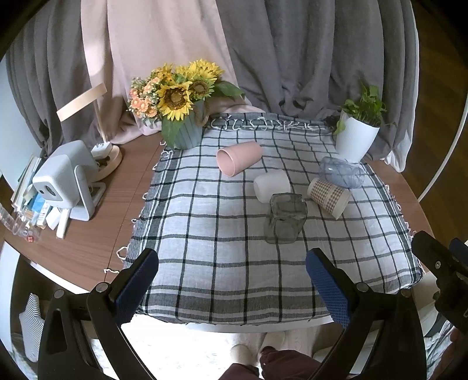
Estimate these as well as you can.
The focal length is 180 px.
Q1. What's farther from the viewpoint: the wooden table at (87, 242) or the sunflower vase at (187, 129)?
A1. the sunflower vase

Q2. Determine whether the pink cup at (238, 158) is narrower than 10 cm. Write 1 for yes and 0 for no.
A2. 1

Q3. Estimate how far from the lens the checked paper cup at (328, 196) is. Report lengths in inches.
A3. approx. 13.5 in

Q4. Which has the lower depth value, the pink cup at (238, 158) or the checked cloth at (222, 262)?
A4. the checked cloth

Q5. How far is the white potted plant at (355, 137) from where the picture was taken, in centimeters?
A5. approx. 43.0 cm

